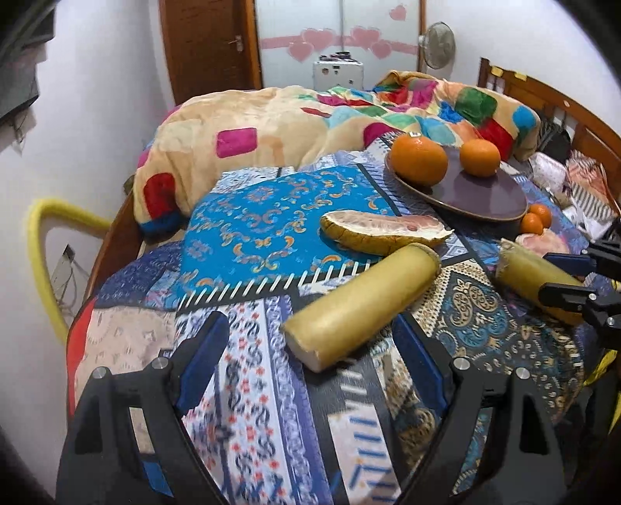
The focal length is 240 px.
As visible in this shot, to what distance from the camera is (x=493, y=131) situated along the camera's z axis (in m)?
0.50

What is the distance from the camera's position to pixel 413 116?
522 millimetres

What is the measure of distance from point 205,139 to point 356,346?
21.10 inches

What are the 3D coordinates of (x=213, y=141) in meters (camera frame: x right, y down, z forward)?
(-0.218, -0.241, 0.460)

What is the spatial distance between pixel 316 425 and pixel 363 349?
0.177ft

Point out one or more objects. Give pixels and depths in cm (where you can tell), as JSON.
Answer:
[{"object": "fan", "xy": [439, 44]}, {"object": "yellow padded bar", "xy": [35, 249]}, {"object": "wooden headboard", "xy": [562, 105]}, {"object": "crumpled colourful blanket", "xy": [271, 124], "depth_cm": 47.9}, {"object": "door", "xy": [210, 43]}, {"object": "plate", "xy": [485, 194], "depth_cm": 23.5}]

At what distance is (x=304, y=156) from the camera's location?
1.467 ft

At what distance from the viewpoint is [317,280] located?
17.3 cm

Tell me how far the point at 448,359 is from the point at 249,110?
0.70 meters

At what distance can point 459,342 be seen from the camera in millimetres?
126

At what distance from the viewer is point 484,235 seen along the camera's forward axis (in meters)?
0.19

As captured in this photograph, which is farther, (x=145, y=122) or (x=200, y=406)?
(x=145, y=122)

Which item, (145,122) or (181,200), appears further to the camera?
(145,122)

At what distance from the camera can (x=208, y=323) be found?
0.10 meters

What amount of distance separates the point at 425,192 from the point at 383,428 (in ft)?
0.73

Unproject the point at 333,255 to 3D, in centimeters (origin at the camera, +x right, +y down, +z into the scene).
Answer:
(1.8, 0.4, 19.0)

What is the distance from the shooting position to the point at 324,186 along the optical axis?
0.861 ft

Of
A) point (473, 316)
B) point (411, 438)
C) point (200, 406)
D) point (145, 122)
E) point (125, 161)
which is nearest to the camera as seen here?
point (411, 438)
